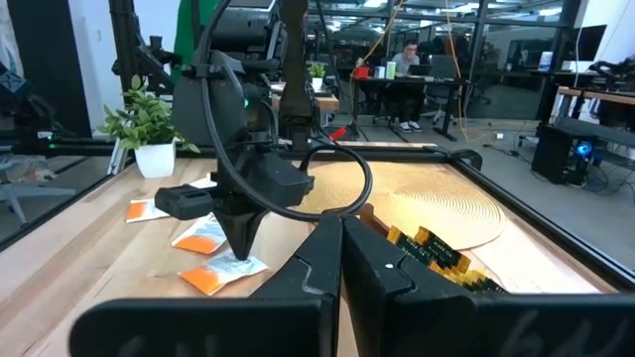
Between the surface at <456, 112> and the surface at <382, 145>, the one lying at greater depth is the surface at <456, 112>.
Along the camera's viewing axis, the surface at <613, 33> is 3.31m out.
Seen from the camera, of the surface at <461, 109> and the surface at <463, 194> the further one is the surface at <461, 109>.
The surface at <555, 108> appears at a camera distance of 3.23m.
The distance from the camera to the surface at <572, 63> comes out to 3.35m.
